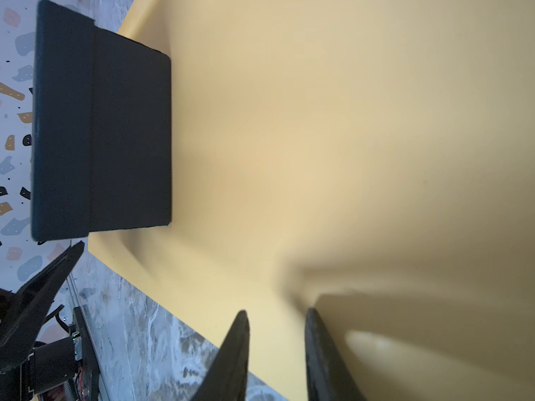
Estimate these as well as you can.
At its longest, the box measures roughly 12 cm.
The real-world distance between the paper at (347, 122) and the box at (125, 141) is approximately 15 cm.
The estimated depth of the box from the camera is 16 cm.
